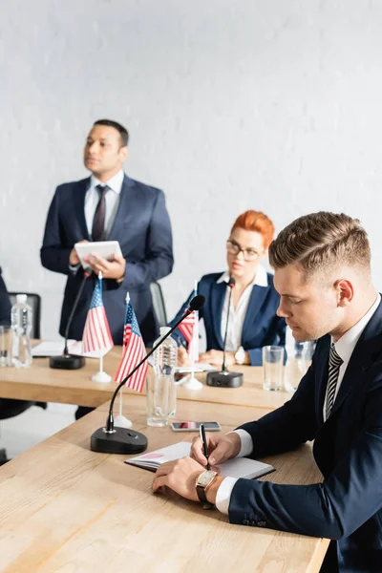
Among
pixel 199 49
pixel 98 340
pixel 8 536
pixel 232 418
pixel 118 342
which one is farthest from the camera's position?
pixel 199 49

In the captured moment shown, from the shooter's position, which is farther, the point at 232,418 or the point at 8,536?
the point at 232,418

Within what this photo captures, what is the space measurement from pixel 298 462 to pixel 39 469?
2.12ft

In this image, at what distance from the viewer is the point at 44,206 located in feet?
16.4

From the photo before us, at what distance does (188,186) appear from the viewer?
472cm

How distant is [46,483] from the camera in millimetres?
1619

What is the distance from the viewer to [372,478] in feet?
4.54

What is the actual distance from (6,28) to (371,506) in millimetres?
4511

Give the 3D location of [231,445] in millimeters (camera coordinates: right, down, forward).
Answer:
(101, 395, 1784)

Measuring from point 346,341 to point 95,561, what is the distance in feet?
2.38

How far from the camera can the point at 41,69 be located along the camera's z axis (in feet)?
16.2

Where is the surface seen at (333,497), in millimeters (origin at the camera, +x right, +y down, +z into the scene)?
(276, 406, 1387)

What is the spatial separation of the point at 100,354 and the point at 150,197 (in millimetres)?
1550

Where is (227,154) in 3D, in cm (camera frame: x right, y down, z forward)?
(24, -85, 463)

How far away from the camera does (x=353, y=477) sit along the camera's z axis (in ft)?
4.54

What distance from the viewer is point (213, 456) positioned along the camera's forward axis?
5.71 ft

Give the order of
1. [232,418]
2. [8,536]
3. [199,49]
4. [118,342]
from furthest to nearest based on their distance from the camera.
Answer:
[199,49], [118,342], [232,418], [8,536]

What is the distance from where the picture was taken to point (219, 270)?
473 centimetres

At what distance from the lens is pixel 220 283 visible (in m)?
3.44

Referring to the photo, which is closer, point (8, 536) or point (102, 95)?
point (8, 536)

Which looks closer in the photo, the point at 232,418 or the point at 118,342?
the point at 232,418

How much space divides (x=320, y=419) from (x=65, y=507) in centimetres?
66

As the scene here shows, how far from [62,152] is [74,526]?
386cm
